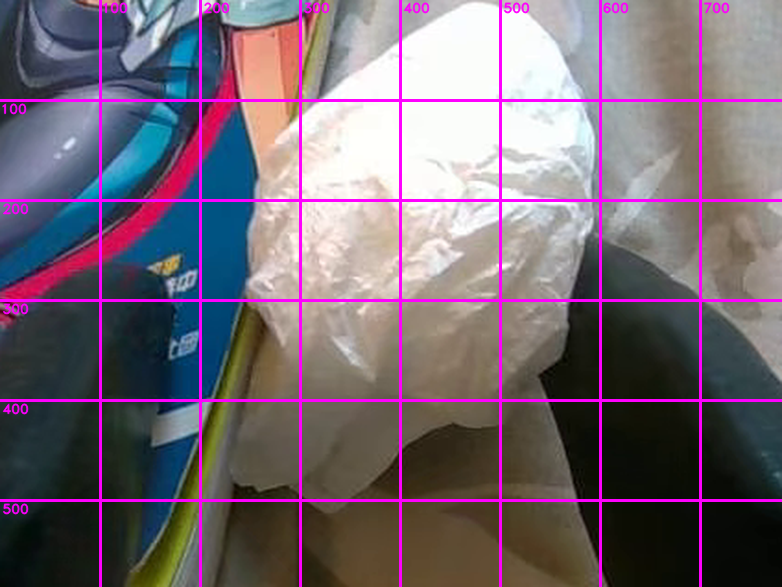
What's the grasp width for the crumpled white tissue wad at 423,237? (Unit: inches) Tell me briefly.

1.6 inches, roughly.

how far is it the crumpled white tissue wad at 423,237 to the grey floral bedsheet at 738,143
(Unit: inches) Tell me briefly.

Somewhere around 2.7 inches.

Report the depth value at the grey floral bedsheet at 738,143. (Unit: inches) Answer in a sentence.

I'd estimate 4.5 inches.

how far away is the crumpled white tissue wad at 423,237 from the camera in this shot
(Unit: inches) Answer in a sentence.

I'd say 3.0 inches.

